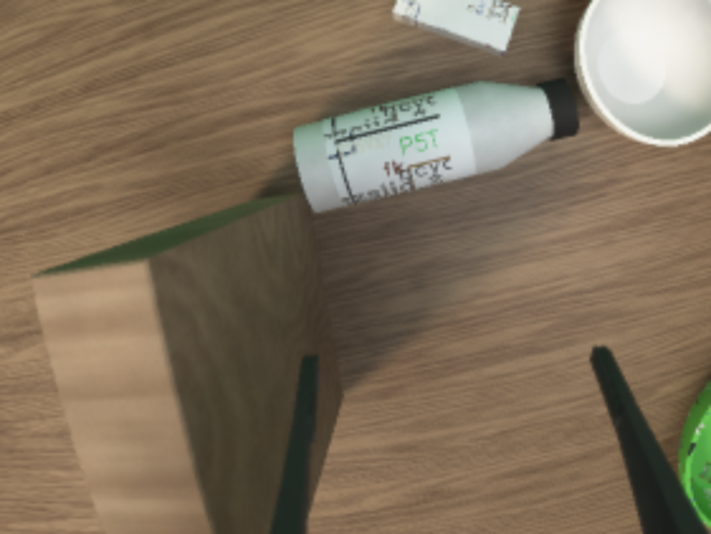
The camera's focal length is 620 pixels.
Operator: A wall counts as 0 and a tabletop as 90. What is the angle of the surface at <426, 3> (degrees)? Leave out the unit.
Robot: 90
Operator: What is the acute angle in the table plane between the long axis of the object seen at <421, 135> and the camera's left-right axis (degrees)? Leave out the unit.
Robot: 14
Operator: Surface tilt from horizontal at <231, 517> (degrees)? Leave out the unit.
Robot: 90
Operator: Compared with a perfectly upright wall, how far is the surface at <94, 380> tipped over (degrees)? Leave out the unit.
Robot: 90
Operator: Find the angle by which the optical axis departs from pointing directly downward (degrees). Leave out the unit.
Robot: 12
